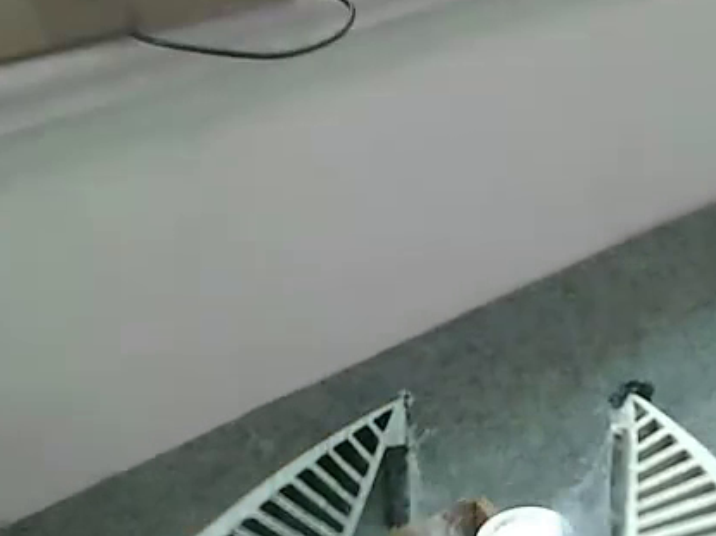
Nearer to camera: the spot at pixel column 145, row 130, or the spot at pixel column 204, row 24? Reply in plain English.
Depth-wise, of the spot at pixel column 145, row 130 and the spot at pixel column 204, row 24, the nearer is the spot at pixel column 204, row 24.
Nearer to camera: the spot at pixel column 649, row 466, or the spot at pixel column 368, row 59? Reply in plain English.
Depth-wise, of the spot at pixel column 649, row 466 and the spot at pixel column 368, row 59, the nearer is the spot at pixel column 649, row 466.
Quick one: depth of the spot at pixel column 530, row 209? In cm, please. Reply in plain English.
The spot at pixel column 530, row 209 appears at a camera distance of 55.6cm.
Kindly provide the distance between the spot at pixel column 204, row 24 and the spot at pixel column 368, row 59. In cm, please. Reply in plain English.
In the real scene, the spot at pixel column 204, row 24 and the spot at pixel column 368, row 59 are separated by 11.7cm, point to point.
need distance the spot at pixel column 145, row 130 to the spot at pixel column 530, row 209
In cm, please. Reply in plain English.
Measured point to point, the spot at pixel column 145, row 130 and the spot at pixel column 530, row 209 are 27.2cm apart.
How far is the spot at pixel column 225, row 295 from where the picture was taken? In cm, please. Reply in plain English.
The range from the camera to the spot at pixel column 225, row 295 is 48.5cm.
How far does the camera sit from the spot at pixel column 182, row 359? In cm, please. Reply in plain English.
In camera coordinates, the spot at pixel column 182, row 359 has a depth of 49.4cm.
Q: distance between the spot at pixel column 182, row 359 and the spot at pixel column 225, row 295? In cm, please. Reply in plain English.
Between the spot at pixel column 182, row 359 and the spot at pixel column 225, row 295, the distance is 4.9cm.
